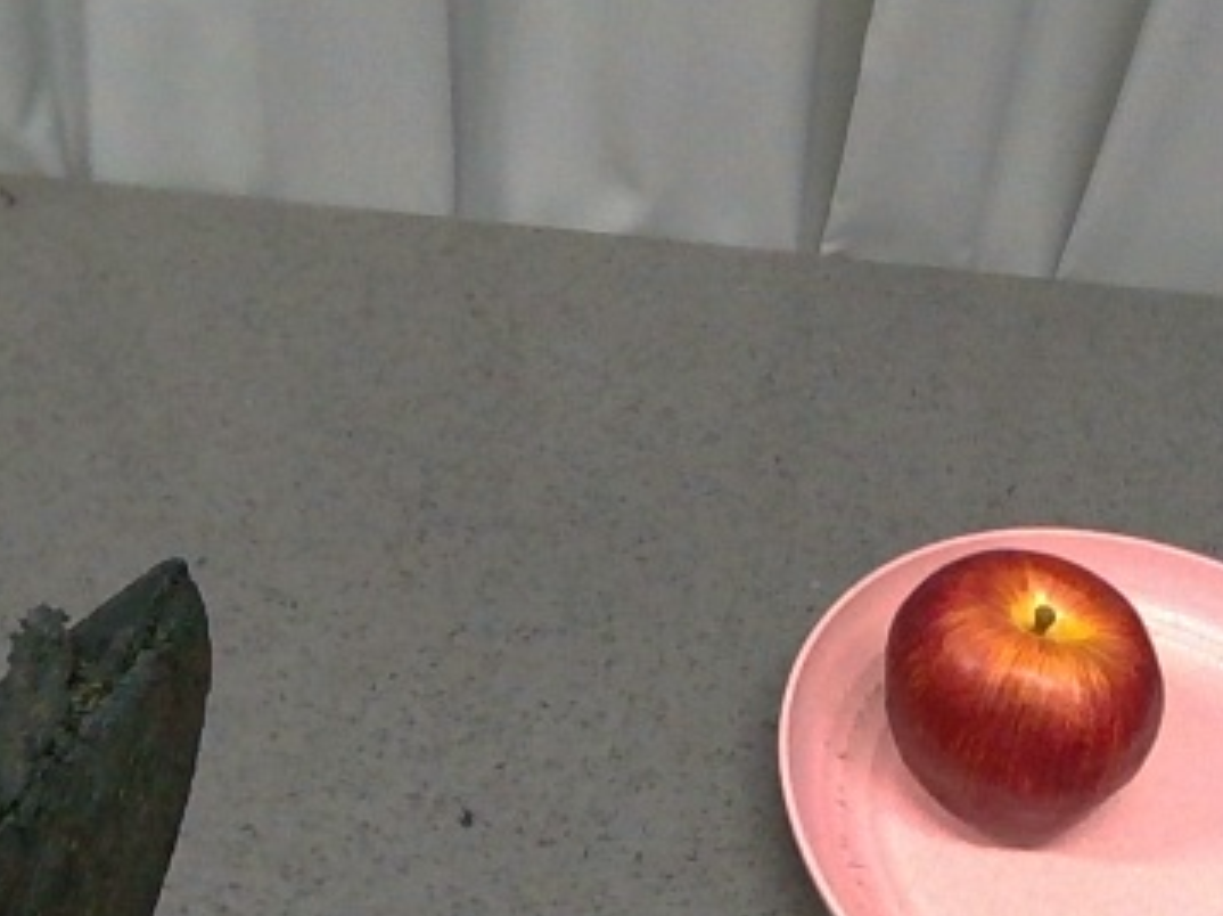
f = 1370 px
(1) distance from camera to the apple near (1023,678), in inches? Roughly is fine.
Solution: 15 in
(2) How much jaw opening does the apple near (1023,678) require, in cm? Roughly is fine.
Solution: 8 cm
